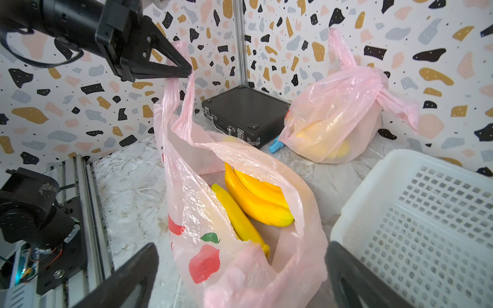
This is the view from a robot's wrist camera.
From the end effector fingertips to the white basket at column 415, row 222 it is 39.6 cm.
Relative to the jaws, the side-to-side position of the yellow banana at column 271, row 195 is 5.3 cm right.
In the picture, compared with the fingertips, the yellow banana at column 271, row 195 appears higher.
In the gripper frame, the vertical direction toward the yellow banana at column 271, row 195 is down.
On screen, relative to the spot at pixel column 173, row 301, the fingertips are higher.
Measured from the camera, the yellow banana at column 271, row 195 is 33.4 cm away.
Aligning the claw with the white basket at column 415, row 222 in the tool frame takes 31.8 cm right and 16.3 cm down.
